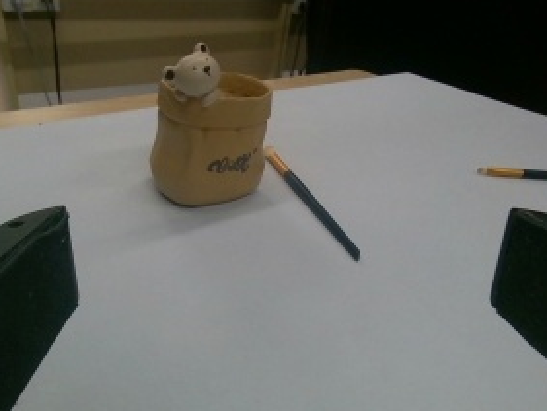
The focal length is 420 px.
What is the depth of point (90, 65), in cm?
153.2
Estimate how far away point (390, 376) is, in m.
0.19
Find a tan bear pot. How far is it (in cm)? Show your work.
Position in the image: (207, 152)
Opposite edges: (157, 133), (261, 144)
Size in the image = sqrt((261 - 157)**2 + (144 - 133)**2) = 105 px
Actual size ~ 7.2 cm
Distance from the camera = focal length * actual size / size in the image = 420 * 7.2 / 105 = 28.8 cm
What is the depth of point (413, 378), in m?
0.19
